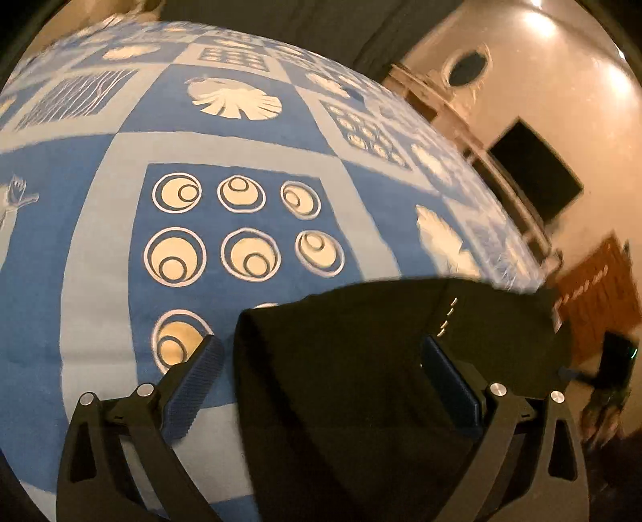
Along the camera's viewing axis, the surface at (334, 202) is 174 millimeters out.
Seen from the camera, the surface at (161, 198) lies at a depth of 107 millimeters.
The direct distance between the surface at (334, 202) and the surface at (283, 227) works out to 54 millimeters.
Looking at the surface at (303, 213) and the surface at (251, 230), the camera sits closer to the surface at (251, 230).
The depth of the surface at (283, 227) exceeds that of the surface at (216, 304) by 41 millimeters.
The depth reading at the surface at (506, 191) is 1433 millimeters.
